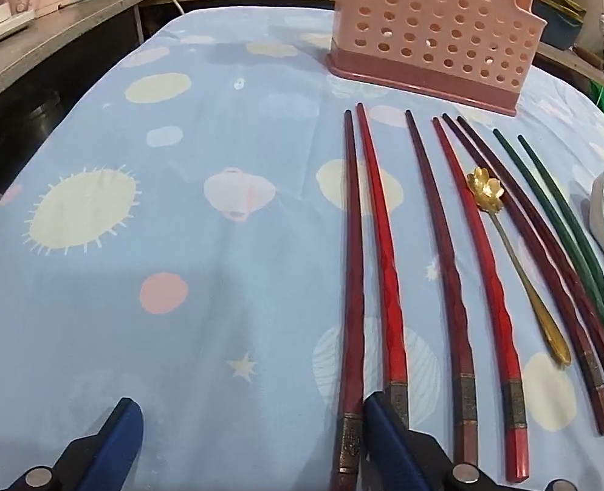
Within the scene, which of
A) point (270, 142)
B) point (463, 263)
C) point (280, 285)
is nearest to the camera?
point (280, 285)

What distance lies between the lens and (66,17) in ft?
1.258

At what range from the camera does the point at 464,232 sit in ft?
0.595

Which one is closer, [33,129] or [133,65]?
[133,65]

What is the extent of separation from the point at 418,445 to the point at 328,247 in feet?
0.319

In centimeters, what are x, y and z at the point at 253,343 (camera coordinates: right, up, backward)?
(-1.7, -3.5, -12.9)

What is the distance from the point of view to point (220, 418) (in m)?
0.109

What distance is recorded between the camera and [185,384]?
0.115m

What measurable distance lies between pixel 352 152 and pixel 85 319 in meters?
0.165

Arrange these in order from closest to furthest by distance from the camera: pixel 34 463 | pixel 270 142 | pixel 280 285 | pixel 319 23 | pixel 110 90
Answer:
1. pixel 34 463
2. pixel 280 285
3. pixel 270 142
4. pixel 110 90
5. pixel 319 23

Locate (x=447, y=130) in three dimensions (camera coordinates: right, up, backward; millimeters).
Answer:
(108, 86, -253)

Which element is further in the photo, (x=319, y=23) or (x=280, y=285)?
(x=319, y=23)

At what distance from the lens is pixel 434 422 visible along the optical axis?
11.5 cm

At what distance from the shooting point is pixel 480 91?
0.292m

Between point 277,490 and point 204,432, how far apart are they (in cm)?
3.0

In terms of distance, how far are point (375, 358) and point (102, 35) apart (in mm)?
663

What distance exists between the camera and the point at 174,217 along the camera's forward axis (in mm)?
167

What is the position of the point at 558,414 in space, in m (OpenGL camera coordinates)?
(0.112, -0.064, -0.119)

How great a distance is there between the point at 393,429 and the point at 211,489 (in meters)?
0.058

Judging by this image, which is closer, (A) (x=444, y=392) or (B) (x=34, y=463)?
(B) (x=34, y=463)

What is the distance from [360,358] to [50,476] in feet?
0.346

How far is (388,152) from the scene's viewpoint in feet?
0.722

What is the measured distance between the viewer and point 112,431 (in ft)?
0.262
